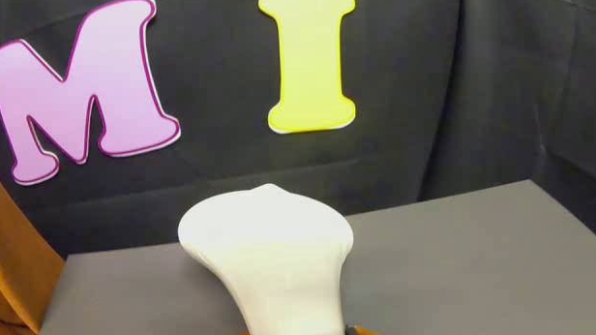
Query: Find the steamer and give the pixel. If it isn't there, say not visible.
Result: not visible
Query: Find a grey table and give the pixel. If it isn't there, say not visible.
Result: (x=513, y=277)
